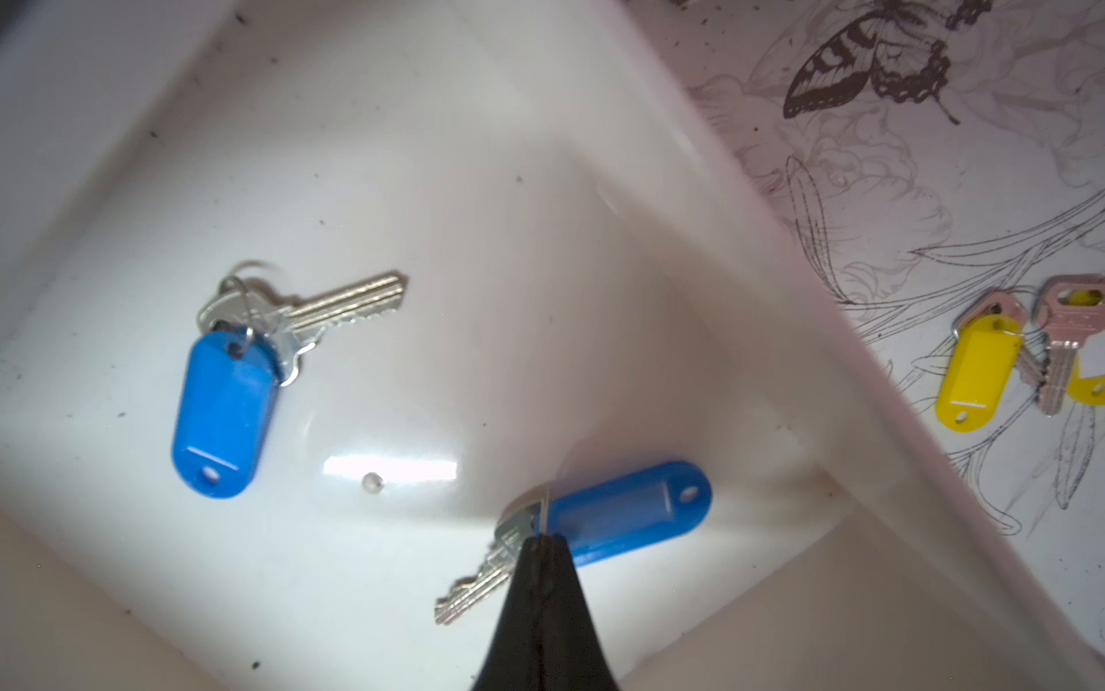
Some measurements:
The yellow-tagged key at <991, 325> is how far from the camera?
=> Approximately 6.3 in
